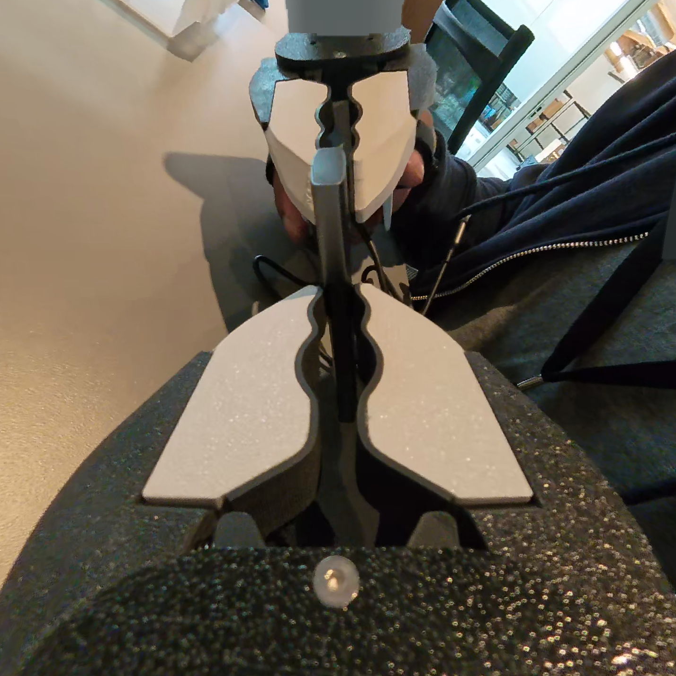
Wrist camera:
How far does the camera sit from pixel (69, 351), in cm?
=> 14.3
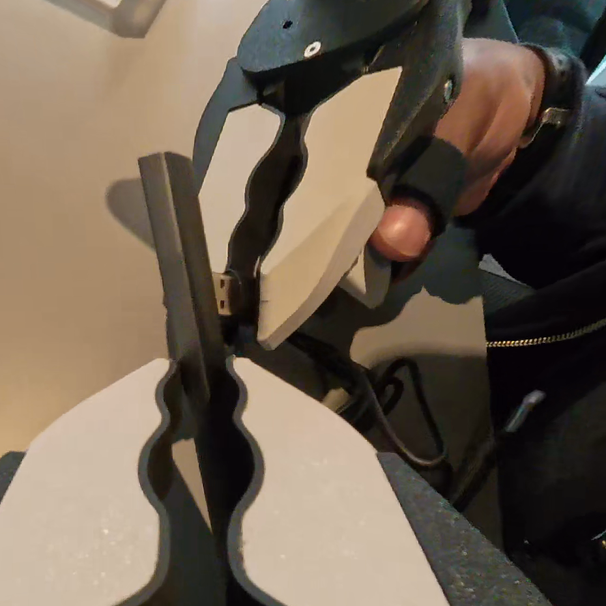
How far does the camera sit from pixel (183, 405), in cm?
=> 19.6
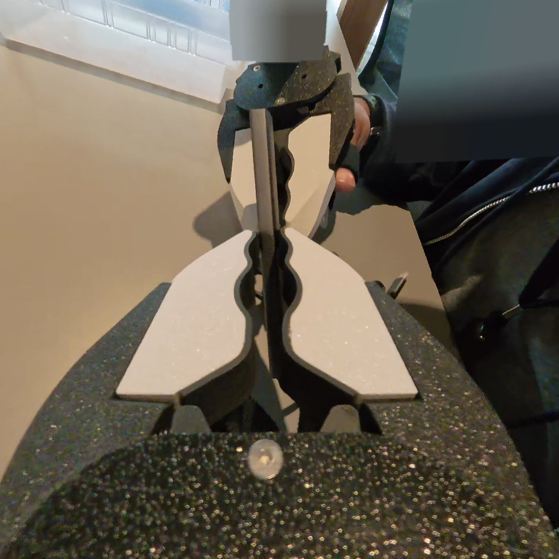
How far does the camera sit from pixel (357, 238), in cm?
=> 30.9
